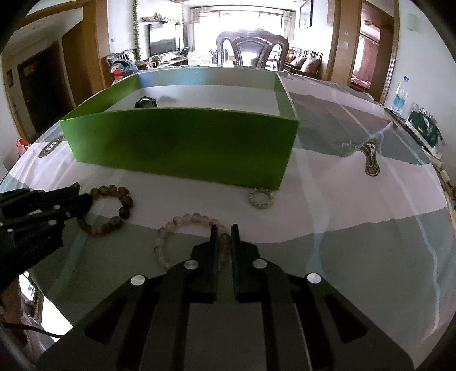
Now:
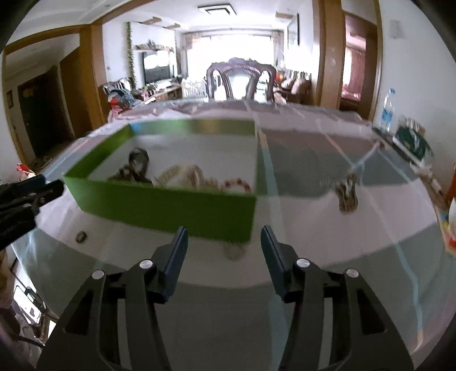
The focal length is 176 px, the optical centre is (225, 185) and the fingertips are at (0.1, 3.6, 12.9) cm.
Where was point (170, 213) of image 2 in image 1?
[188, 147]
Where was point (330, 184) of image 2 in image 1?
[352, 147]
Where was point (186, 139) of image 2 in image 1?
[199, 90]
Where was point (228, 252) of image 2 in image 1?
[255, 200]
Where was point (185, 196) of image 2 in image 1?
[212, 120]
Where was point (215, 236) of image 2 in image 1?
[236, 181]
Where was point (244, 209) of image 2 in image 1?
[284, 141]
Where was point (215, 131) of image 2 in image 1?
[233, 82]
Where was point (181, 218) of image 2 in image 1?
[200, 156]
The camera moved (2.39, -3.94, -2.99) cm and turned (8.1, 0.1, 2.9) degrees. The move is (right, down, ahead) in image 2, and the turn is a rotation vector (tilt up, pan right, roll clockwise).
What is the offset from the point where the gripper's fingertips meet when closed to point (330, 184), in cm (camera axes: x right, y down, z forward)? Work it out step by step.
In image 1: (352, 147)
Lens distortion: too large to triangulate
Depth: about 27.0 cm
Right of the camera: about 18.3 cm
Down from the camera: about -0.2 cm
From the fingertips = (right, down, depth) - fingertips = (18.3, -0.2, 27.0) - (0.1, 3.6, 12.9) = (18.2, -3.8, 14.1) cm
Would the fingertips close on that exact spot? no
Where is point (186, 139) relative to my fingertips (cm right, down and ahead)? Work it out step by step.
In image 1: (199, 90)
Lens distortion: too large to triangulate
Depth: about 34.2 cm
Right of the camera: about -8.0 cm
Down from the camera: about -9.3 cm
From the fingertips = (right, down, depth) - fingertips = (-8.0, -9.3, 34.2) - (0.1, 3.6, 12.9) = (-8.1, -12.9, 21.3) cm
Would the fingertips close on that exact spot? no
